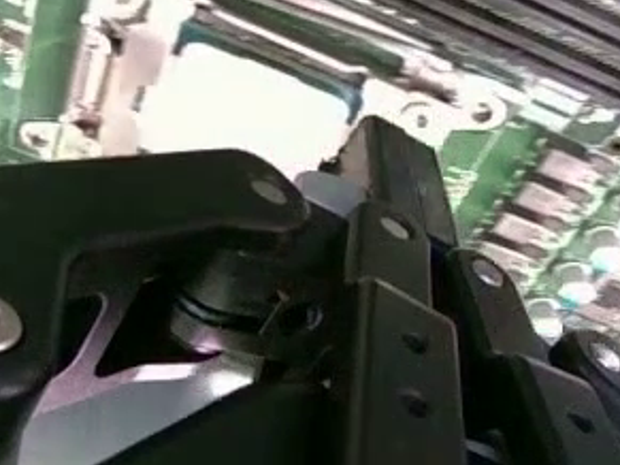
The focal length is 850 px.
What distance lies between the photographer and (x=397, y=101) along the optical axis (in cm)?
18.6

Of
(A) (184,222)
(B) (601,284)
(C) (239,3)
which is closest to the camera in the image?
(A) (184,222)

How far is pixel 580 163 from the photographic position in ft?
0.621

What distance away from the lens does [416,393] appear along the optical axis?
0.282ft

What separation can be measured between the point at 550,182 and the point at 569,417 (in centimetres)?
11.0

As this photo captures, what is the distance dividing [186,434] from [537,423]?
0.128ft

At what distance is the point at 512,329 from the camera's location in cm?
11.7

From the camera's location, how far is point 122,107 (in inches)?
7.76

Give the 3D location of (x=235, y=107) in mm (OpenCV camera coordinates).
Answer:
(-17, -28, 191)

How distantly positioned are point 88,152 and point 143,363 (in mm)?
112

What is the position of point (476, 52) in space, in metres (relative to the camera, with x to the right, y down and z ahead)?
(0.036, -0.039, 0.181)

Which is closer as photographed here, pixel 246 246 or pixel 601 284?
pixel 246 246

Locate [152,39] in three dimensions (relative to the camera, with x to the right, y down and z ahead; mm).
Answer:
(-34, -42, 183)

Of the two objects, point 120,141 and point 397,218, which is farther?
point 120,141

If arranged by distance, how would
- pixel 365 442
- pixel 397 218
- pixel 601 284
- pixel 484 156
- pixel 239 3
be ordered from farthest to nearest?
pixel 601 284 > pixel 484 156 > pixel 239 3 > pixel 397 218 > pixel 365 442

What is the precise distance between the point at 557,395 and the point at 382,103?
0.101 m

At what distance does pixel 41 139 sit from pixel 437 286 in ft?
0.426

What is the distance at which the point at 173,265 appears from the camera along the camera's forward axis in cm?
10.5

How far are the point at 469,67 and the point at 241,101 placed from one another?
51 mm

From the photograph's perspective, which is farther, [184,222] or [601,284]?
[601,284]

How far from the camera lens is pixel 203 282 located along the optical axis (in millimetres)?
110

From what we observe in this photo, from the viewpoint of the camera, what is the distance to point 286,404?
0.088 m

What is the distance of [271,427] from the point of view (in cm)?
8.4
